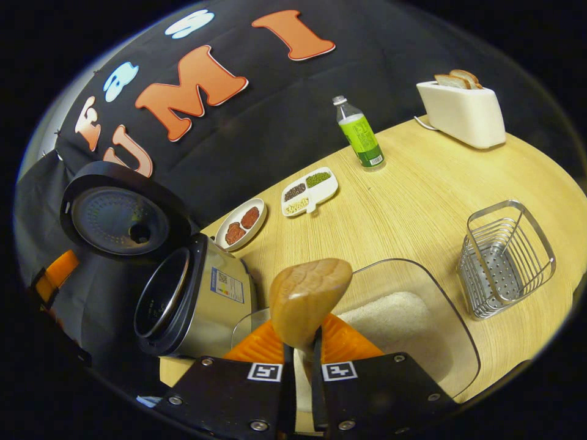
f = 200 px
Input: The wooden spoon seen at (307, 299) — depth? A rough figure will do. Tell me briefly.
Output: About 80 mm.
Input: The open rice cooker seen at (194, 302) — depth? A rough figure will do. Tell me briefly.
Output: About 187 mm.
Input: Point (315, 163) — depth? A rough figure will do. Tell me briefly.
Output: About 655 mm.
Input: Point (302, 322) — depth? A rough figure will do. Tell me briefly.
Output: About 83 mm.
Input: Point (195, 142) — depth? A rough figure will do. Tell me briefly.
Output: About 584 mm.
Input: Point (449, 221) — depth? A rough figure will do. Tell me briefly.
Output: About 230 mm.
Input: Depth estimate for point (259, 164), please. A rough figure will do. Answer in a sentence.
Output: It's 669 mm away.
